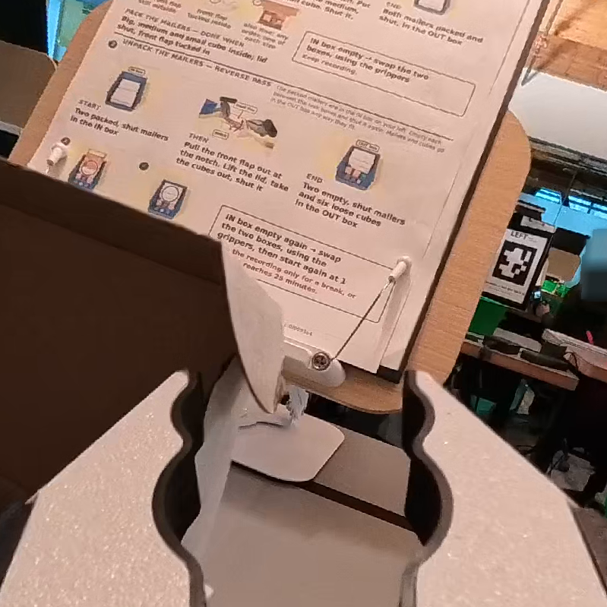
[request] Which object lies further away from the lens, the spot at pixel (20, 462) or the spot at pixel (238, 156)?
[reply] the spot at pixel (238, 156)
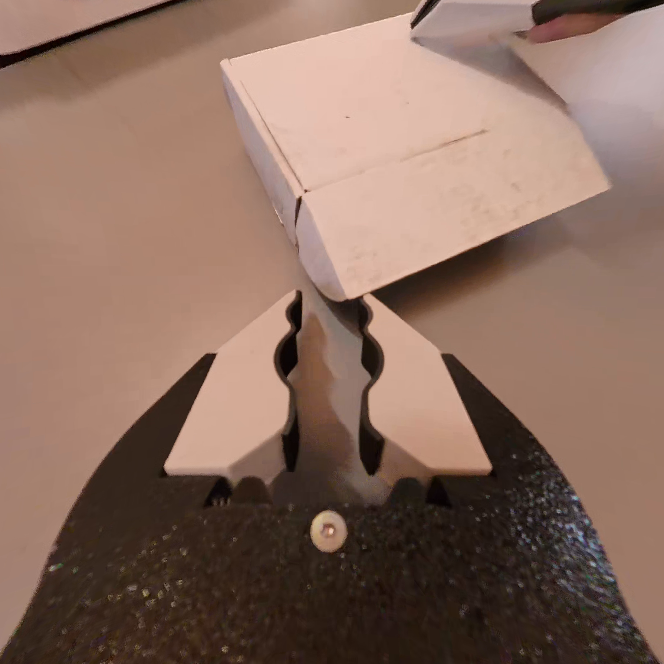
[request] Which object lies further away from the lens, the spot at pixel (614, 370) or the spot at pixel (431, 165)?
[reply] the spot at pixel (614, 370)
